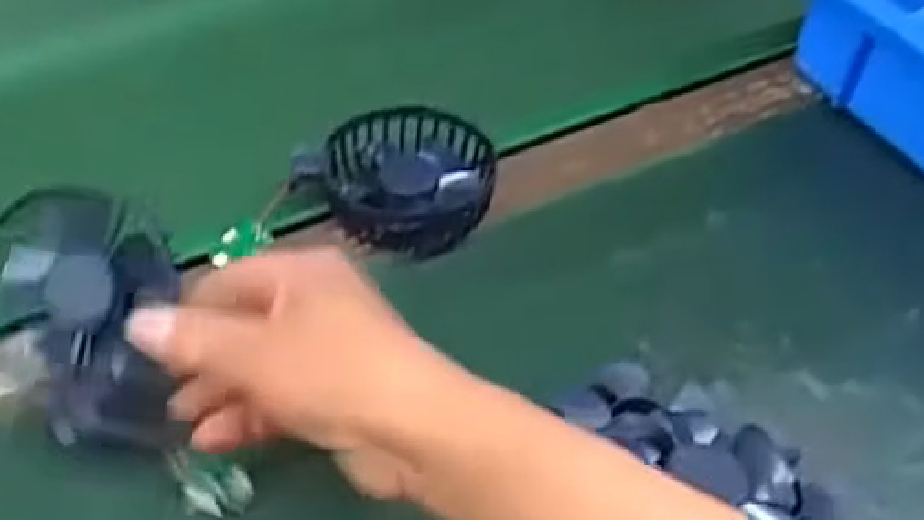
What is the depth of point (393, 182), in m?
0.58
